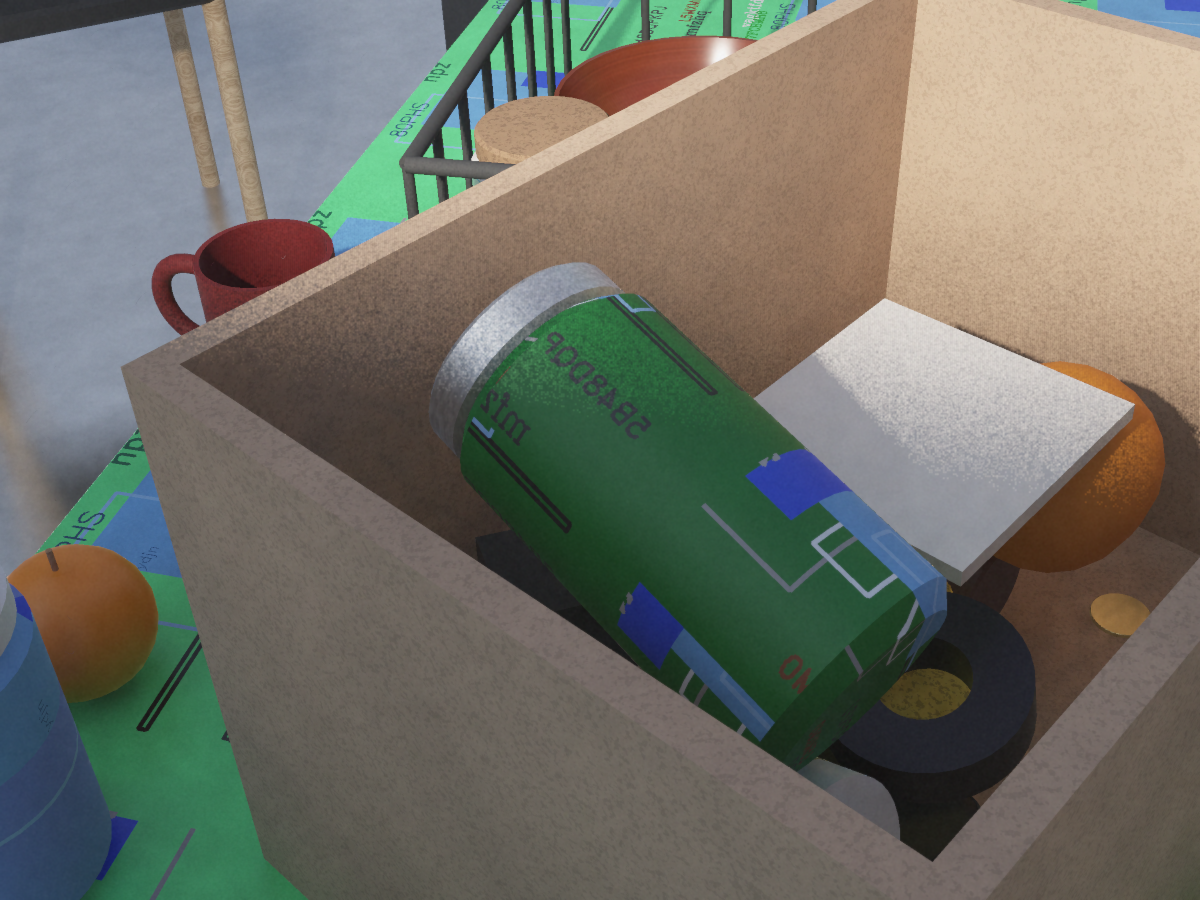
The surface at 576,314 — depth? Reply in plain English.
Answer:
Roughly 38.9 cm from the viewpoint.
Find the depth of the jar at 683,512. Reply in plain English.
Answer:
Depth: 36.2 cm.
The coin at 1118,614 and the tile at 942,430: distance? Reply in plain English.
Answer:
They're about 15.8 cm apart.
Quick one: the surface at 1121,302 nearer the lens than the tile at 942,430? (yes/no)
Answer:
no
